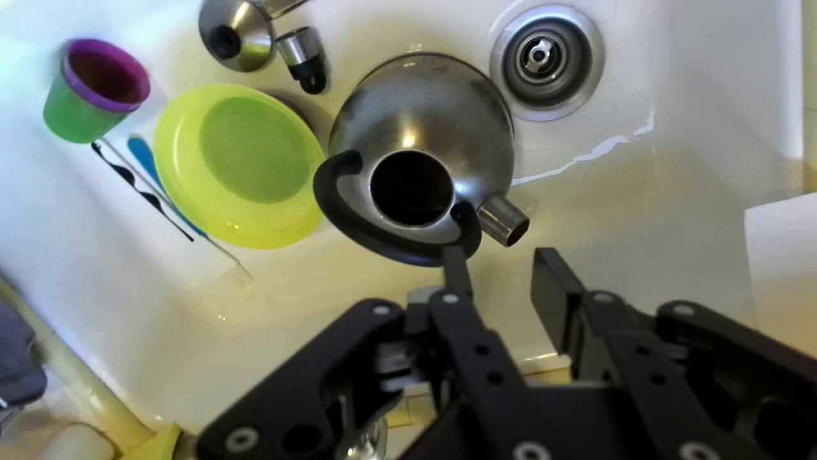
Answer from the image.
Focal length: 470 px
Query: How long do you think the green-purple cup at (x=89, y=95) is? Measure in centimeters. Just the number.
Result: 11.0
